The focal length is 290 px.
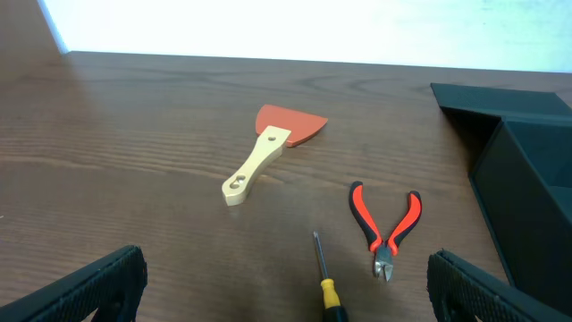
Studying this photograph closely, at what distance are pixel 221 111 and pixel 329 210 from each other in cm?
24.4

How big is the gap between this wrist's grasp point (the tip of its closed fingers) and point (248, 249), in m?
0.180

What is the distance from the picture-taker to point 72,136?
0.398 metres

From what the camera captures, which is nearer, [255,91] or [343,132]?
[343,132]

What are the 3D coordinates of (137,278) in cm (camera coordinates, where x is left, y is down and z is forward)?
(4.8, 3.7, 9.1)

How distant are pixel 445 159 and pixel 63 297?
385mm

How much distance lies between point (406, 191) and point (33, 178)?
16.83 inches

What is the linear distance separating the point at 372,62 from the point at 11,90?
2.170 feet

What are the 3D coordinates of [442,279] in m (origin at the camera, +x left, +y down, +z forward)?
(-0.047, 0.036, 0.087)

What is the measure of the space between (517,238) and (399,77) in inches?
14.34

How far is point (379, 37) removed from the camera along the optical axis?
54.9cm

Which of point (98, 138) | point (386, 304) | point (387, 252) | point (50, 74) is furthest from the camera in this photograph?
point (50, 74)

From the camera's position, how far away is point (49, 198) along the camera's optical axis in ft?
1.025

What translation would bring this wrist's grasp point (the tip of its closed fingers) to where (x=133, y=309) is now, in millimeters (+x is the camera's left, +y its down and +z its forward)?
(47, 12, -6)

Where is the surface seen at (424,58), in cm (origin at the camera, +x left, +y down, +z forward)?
(-26.8, -20.1, 56.4)

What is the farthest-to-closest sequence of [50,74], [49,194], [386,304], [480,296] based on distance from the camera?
1. [50,74]
2. [49,194]
3. [386,304]
4. [480,296]

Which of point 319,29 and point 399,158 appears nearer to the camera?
point 399,158

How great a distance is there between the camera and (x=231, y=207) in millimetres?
302

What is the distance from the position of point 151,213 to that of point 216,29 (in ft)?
1.399

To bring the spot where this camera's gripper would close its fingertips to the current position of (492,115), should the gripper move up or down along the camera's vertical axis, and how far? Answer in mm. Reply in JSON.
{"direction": "up", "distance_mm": 82}

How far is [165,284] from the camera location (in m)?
0.240

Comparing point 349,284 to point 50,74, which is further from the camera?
point 50,74

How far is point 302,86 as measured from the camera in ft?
1.660

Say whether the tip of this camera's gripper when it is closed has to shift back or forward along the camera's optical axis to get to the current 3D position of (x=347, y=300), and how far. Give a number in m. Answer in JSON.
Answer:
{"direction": "forward", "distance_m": 0.135}

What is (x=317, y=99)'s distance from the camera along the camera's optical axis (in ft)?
1.543

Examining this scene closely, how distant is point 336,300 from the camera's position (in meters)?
0.219

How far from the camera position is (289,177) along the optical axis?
33.5 centimetres
